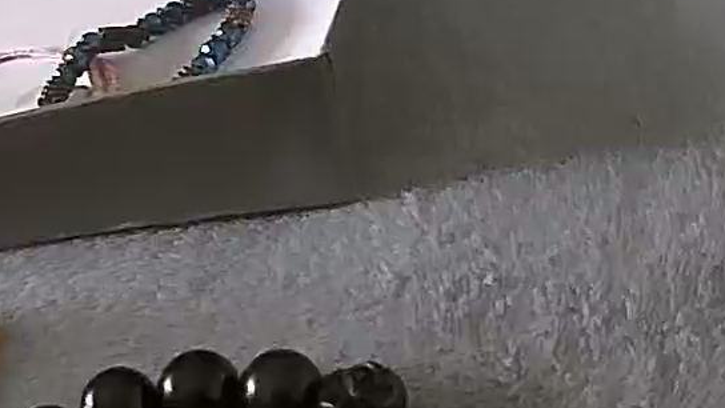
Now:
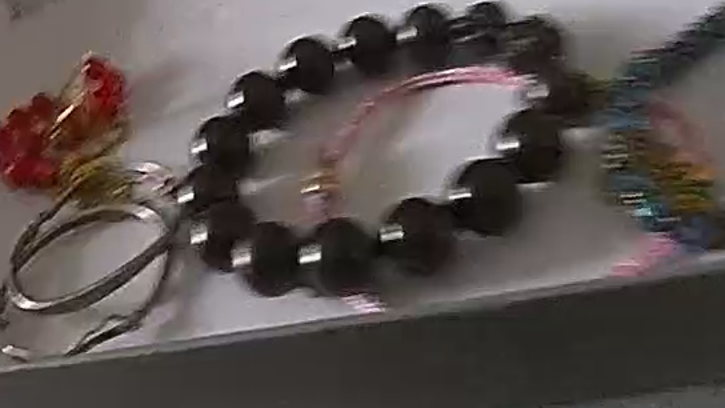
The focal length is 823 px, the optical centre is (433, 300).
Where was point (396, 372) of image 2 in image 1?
out of view
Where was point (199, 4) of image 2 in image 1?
out of view
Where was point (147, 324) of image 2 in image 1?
out of view
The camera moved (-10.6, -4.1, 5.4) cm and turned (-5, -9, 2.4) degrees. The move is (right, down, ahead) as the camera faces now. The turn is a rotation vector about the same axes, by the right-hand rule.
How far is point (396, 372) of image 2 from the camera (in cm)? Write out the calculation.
Match in image 1: out of view, so can't triangulate
Depth by eye ≈ 12.4 cm
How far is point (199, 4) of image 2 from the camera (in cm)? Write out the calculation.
Match in image 1: out of view, so can't triangulate
Depth by eye ≈ 23.8 cm
